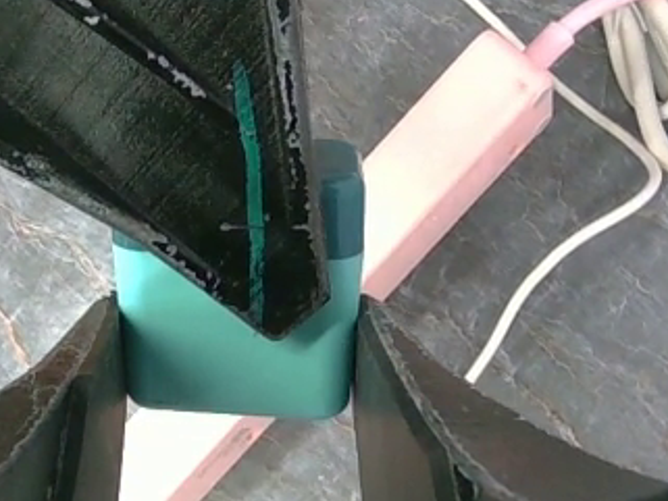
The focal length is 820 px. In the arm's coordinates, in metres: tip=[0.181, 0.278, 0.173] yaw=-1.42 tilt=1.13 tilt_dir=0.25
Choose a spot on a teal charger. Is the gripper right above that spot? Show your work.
Teal charger: pixel (196, 356)
Going straight down, the gripper lands at: (243, 320)
Offset right in the picture ≈ -0.005 m
Offset up in the picture ≈ -0.007 m
Picture right, in the arm's axes = (cos(yaw), sin(yaw)) = (cos(-1.42), sin(-1.42)) = (0.150, -0.989)
Picture up, in the arm's axes = (-sin(yaw), cos(yaw)) = (0.989, 0.150)
Move = offset right × picture right + offset up × picture up = -0.005 × (0.150, -0.989) + (-0.007) × (0.989, 0.150) = (-0.008, 0.004) m
New position = tip + move = (0.181, 0.278) + (-0.008, 0.004) = (0.173, 0.282) m
Distance to move = √((-0.008)² + 0.004²) = 0.009 m
Lined up (within 0.02 m)? 0.009 < 0.02, so yes
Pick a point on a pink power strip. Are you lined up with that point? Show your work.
Pink power strip: pixel (481, 113)
Going straight down, the gripper lands at: (243, 320)
Offset right in the picture ≈ 0.053 m
Offset up in the picture ≈ 0.073 m
Picture right, in the arm's axes = (cos(yaw), sin(yaw)) = (cos(-1.42), sin(-1.42)) = (0.150, -0.989)
Picture up, in the arm's axes = (-sin(yaw), cos(yaw)) = (0.989, 0.150)
Move = offset right × picture right + offset up × picture up = 0.053 × (0.150, -0.989) + 0.073 × (0.989, 0.150) = (0.080, -0.041) m
New position = tip + move = (0.181, 0.278) + (0.080, -0.041) = (0.261, 0.237) m
Distance to move = √(0.080² + (-0.041)²) = 0.090 m
Lined up (within 0.02 m)? 0.090 ≥ 0.02, so no
